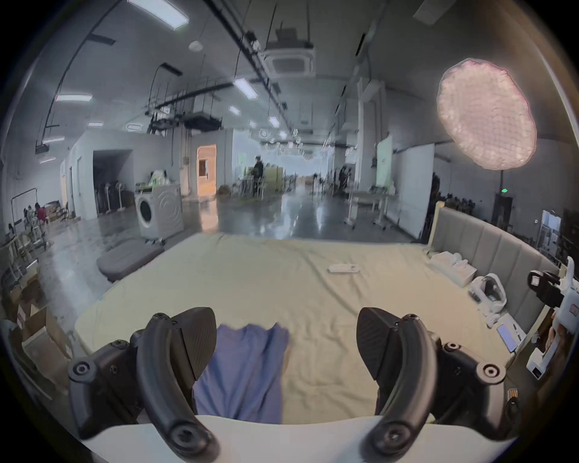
**Question:** Between the point at 317,312 and the point at 279,278, what's closest to the camera?
A) the point at 279,278
B) the point at 317,312
**Answer:** B)

**Question:** Of the point at 360,269 and the point at 154,190, which lies nearer to the camera?
A) the point at 360,269
B) the point at 154,190
**Answer:** A)

**Question:** What is the distance between the camera and the point at 306,139?
A) 6.79 meters
B) 12.70 meters
C) 23.74 meters
**Answer:** A)

**Question:** What is the true 3D distance from the point at 154,190 to the point at 186,148?
A) 12.77 meters
B) 5.96 meters
**Answer:** B)

**Question:** I need to know if the point at 227,187 is closer than 16 meters to the camera.
A) Yes
B) No
**Answer:** A)

